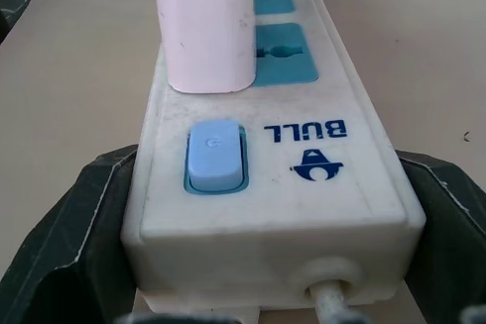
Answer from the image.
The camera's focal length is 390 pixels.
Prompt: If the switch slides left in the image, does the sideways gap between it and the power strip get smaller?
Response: No.

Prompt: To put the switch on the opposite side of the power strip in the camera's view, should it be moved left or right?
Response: Right.

